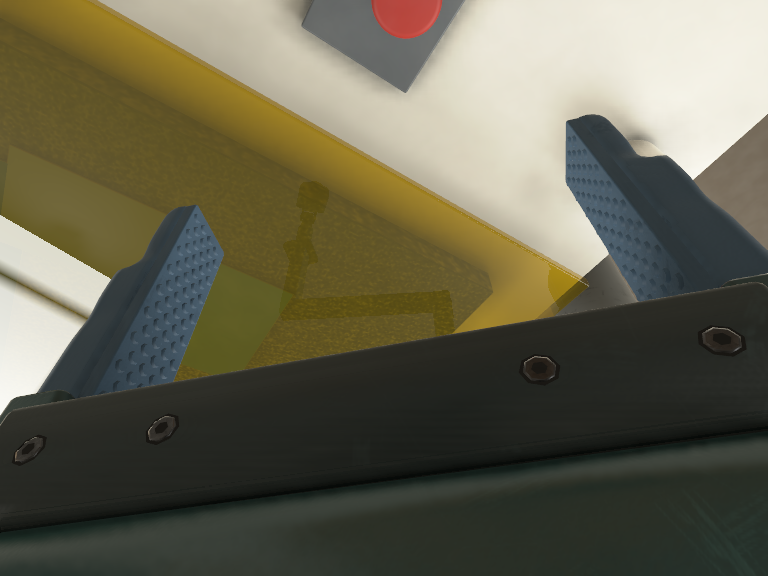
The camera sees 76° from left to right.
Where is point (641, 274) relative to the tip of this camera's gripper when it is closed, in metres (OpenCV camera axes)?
(0.055, 0.026, -0.048)

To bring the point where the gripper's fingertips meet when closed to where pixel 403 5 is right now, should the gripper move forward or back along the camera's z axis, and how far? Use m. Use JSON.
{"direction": "forward", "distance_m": 0.151}

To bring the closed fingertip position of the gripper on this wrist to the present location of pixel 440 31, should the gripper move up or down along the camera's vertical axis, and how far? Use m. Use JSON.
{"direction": "up", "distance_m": 0.175}

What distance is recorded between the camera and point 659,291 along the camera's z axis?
93mm

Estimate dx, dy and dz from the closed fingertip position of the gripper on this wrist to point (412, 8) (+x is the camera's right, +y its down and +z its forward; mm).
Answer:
(19, -143, 152)

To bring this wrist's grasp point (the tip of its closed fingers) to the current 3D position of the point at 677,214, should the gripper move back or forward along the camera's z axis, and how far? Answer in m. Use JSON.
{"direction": "back", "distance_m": 0.056}

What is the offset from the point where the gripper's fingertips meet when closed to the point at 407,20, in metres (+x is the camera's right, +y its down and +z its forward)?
(0.016, -0.138, 0.156)

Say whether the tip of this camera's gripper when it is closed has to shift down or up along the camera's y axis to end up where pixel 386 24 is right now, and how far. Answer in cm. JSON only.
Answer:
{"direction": "up", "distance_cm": 13.6}

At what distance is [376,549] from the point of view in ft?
0.155

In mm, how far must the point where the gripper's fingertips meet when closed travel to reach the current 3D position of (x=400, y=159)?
343

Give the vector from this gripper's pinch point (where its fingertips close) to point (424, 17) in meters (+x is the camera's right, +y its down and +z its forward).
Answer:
(0.027, -0.140, 0.155)

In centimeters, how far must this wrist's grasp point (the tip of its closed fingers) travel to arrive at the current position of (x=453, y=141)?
34.3

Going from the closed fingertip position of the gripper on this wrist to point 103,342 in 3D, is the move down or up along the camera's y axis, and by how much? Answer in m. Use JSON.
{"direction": "down", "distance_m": 0.041}

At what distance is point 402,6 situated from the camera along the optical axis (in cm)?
30.1

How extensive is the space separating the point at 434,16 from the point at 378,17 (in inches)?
1.37

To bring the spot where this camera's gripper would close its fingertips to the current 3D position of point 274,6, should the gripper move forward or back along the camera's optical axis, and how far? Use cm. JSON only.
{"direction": "forward", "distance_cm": 24.2}

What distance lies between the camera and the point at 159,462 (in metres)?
0.062

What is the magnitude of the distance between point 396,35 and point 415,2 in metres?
0.022

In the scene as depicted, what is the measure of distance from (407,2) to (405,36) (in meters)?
0.019

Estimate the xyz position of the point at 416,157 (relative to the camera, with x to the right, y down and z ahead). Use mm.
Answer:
(32, -127, 477)
